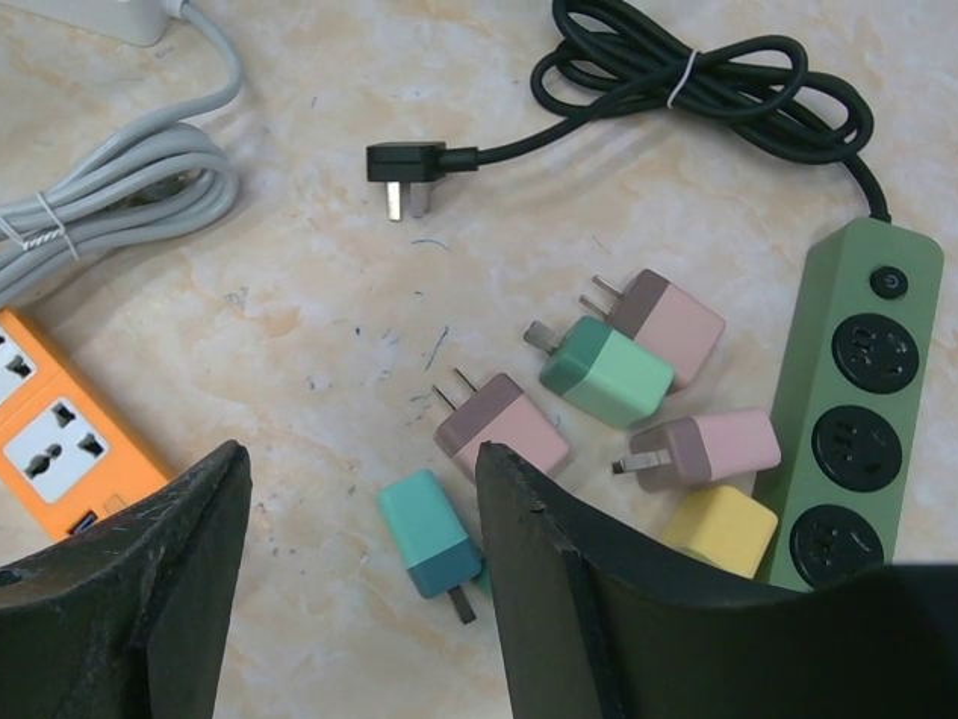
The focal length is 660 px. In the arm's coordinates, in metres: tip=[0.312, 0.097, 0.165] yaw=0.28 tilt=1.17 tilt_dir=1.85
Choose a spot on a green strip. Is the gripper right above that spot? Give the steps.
Green strip: pixel (854, 409)
Where the gripper would land: (366, 515)
Error right in the picture ~ 0.208 m
Error up in the picture ~ 0.042 m
Picture right, in the arm's axes = (cos(yaw), sin(yaw)) = (cos(0.28), sin(0.28)) = (0.961, 0.276)
Picture up, in the arm's axes = (-sin(yaw), cos(yaw)) = (-0.276, 0.961)
Move = error right * picture right + error up * picture up = 0.208 * (0.961, 0.276) + 0.042 * (-0.276, 0.961) = (0.188, 0.098) m
New position = tip + move = (0.312, 0.097) + (0.188, 0.098) = (0.500, 0.195) m
Length of the move = sqrt(0.188**2 + 0.098**2) = 0.212 m
Lined up (within 0.02 m)? 0.212 >= 0.02, so no
